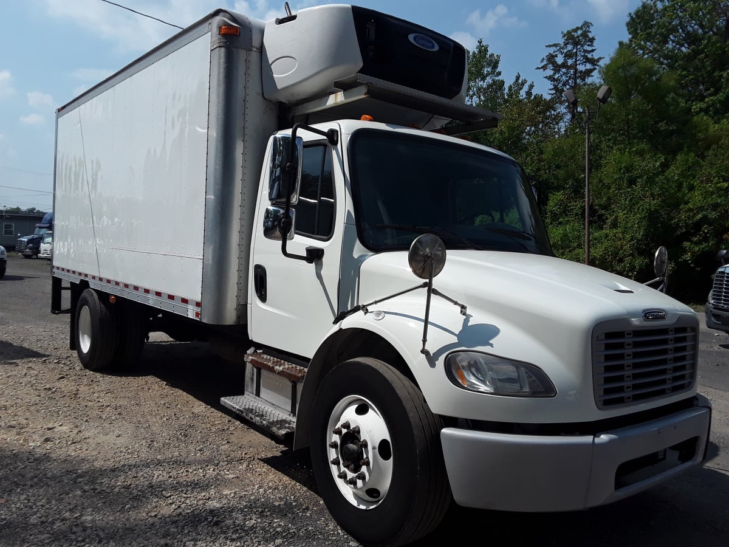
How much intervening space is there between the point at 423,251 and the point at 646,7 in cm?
4131

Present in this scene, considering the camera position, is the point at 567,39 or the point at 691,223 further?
the point at 567,39

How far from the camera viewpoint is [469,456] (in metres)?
2.85

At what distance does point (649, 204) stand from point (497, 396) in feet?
67.4

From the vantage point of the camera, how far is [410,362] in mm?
3145

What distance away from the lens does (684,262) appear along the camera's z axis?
20.9m

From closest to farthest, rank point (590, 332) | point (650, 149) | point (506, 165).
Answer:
1. point (590, 332)
2. point (506, 165)
3. point (650, 149)

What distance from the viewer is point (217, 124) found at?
191 inches

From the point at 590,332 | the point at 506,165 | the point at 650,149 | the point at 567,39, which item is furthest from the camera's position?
the point at 567,39

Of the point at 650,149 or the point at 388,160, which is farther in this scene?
the point at 650,149

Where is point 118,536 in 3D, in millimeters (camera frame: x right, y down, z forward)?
(-1382, 1477, 3426)

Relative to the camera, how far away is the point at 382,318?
135 inches

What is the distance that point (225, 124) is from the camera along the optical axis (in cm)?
484

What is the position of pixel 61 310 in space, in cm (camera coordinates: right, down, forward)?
(-445, 55, 896)

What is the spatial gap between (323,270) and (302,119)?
5.00ft

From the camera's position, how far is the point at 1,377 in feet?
23.1

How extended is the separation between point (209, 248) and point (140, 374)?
11.1 ft

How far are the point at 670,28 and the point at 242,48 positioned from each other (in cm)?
3703

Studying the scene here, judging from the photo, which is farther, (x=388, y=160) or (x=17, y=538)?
(x=388, y=160)

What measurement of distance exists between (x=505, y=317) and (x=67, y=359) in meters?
7.01

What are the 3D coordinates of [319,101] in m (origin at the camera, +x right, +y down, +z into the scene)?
(-0.35, -1.34, 4.73)

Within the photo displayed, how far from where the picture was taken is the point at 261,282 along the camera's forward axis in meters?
4.75

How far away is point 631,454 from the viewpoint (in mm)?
2926
